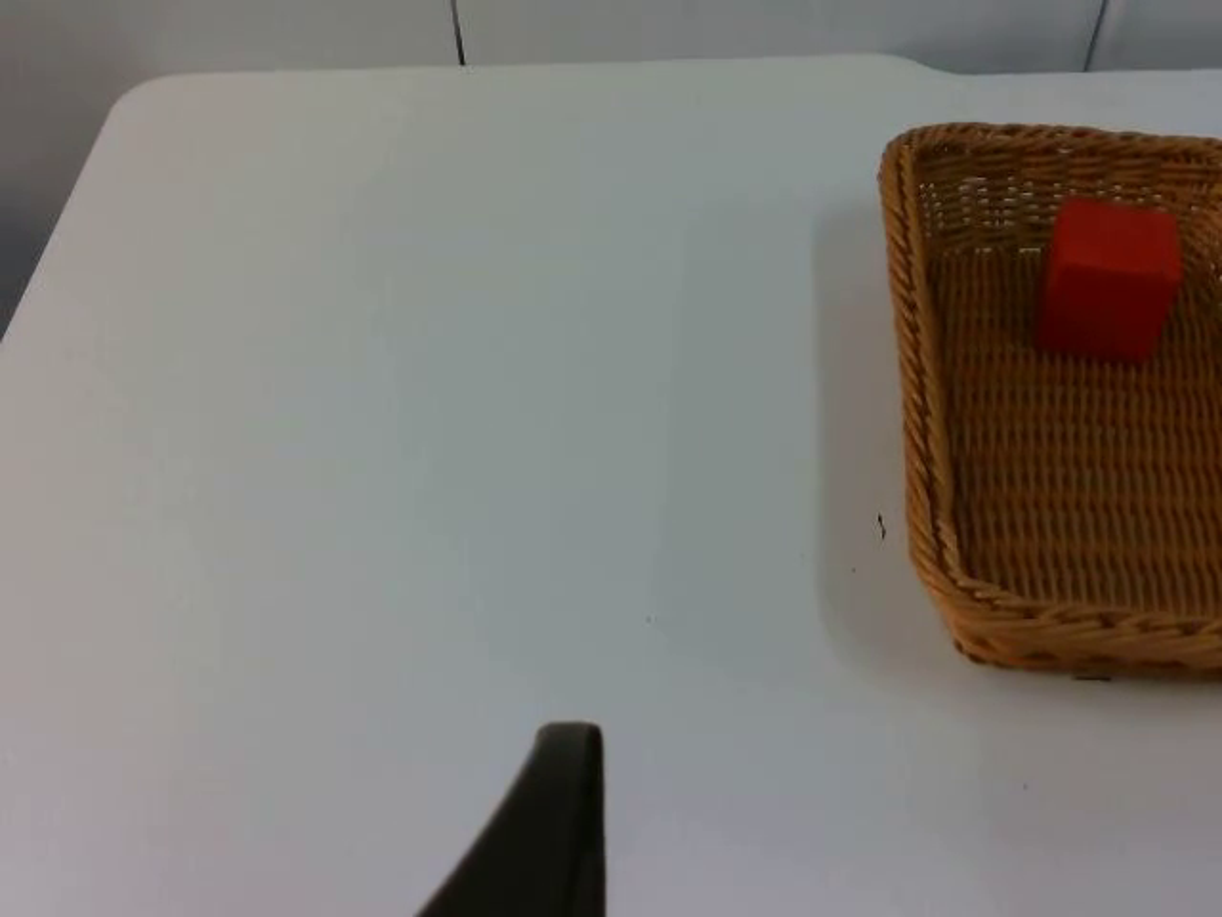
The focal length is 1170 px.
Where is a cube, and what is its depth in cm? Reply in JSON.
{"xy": [1114, 258], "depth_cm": 51.4}
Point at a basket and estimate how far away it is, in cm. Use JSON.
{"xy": [1066, 476], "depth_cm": 50.5}
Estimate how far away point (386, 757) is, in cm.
44.3
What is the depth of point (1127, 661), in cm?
43.3
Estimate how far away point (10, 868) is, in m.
0.419
